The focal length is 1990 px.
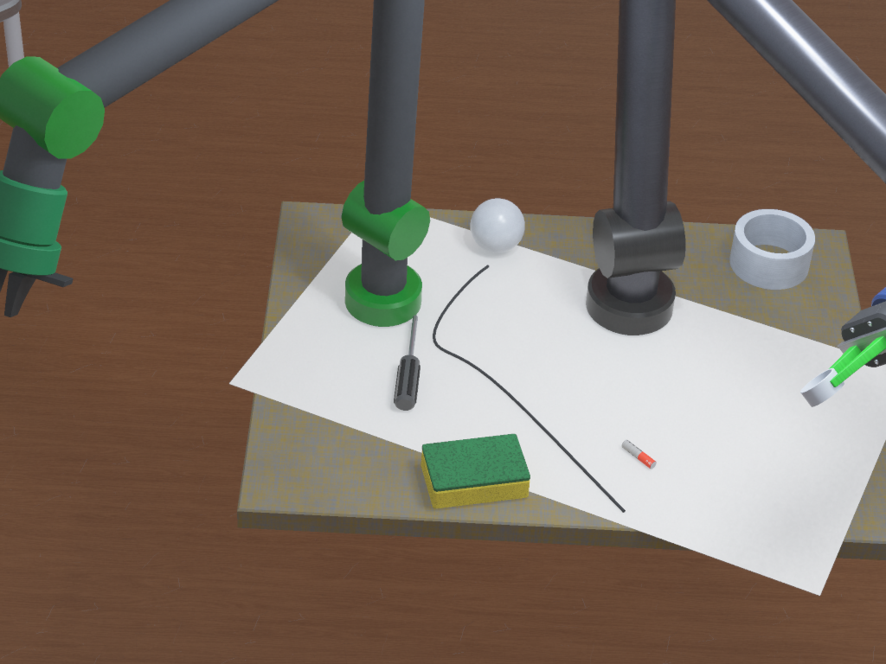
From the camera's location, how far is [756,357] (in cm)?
231.7

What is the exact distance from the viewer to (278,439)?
218.2 cm

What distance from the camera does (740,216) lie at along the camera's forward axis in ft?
12.252

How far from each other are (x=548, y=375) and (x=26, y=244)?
69.3 cm

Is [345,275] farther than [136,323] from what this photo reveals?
No

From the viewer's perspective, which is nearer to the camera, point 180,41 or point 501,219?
point 180,41

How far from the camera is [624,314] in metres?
2.314

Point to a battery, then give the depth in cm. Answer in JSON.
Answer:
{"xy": [638, 454], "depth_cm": 217.6}

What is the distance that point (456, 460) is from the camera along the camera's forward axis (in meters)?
2.123

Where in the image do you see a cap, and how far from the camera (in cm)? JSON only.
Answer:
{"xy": [820, 388], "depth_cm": 182.2}

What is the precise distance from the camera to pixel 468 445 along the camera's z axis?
7.022ft

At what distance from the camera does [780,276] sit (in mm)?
2398

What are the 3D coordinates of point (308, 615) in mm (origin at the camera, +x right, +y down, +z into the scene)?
(-200, 422, 2964)

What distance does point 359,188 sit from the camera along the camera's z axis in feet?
7.421

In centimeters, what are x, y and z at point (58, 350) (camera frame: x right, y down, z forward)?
(-65.2, 3.2, 337.4)

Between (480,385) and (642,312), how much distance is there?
8.41 inches

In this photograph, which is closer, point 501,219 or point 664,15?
point 664,15

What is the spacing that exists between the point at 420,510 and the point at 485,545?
0.987 meters

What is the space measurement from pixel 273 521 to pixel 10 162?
51.1 cm
